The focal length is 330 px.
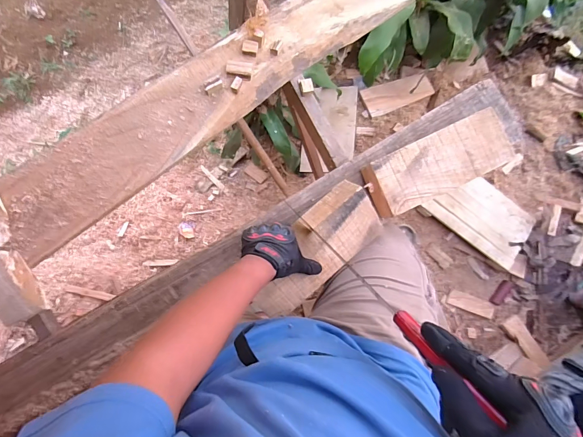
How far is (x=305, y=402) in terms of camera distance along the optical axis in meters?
0.304

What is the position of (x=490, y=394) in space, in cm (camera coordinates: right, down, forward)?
(17.1, 15.3, 31.0)

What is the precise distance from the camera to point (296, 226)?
63.9cm

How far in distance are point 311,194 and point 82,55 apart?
6.673ft

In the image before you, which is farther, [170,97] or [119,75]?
[119,75]

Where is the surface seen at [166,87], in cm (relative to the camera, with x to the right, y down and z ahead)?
(-27.9, -29.0, 69.9)

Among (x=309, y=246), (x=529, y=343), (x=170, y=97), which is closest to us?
(x=309, y=246)

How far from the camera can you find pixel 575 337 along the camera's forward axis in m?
1.429

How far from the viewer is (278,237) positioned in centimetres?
57.0

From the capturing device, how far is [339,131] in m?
1.486

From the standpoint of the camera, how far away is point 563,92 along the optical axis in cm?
180.4

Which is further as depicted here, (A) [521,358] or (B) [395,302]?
(A) [521,358]

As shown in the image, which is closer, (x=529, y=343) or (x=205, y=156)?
(x=529, y=343)

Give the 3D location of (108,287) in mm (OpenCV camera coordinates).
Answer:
(-742, 279, 1257)

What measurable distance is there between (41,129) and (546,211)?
2568mm

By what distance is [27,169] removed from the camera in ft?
2.178

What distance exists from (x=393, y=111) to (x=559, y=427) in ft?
4.567

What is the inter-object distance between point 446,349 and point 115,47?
2400 millimetres

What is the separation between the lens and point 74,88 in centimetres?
188.7

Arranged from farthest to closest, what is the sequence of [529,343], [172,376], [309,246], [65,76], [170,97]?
[65,76] > [529,343] > [170,97] > [309,246] > [172,376]

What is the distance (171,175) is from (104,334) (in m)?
1.131

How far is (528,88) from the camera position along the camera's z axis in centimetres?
170.4

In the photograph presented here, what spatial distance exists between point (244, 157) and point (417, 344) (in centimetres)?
137.3
